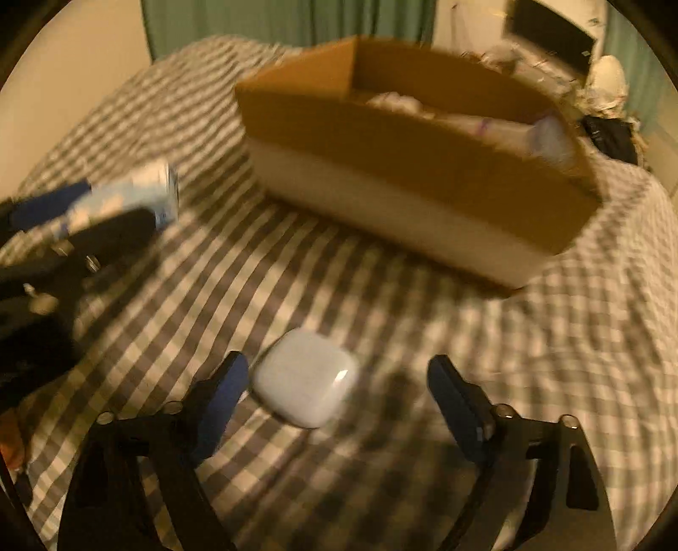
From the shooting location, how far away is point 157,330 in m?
0.13

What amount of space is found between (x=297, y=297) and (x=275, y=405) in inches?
2.65

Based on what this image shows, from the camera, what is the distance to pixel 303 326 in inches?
5.87

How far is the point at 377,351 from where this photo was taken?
13.4 cm

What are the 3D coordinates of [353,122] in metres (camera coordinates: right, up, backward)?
(0.007, 0.073, -0.101)

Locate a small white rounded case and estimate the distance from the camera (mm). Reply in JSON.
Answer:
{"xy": [306, 378], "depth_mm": 118}

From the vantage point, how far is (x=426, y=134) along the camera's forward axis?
0.09m

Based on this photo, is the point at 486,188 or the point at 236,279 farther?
the point at 236,279

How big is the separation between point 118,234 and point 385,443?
0.459 feet

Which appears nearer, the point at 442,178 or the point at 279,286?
the point at 442,178

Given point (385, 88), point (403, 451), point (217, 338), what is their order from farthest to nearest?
point (385, 88) > point (217, 338) > point (403, 451)

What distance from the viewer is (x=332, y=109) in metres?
0.10

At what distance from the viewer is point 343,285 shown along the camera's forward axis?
0.16 meters

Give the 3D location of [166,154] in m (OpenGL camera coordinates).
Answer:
(-0.162, 0.122, -0.185)

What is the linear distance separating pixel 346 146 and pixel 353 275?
78 millimetres

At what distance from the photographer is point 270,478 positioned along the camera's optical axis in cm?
9.2

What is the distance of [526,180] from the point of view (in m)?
0.08

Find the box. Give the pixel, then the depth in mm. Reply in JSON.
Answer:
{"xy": [415, 178], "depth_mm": 112}

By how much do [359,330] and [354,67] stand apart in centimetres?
26.2
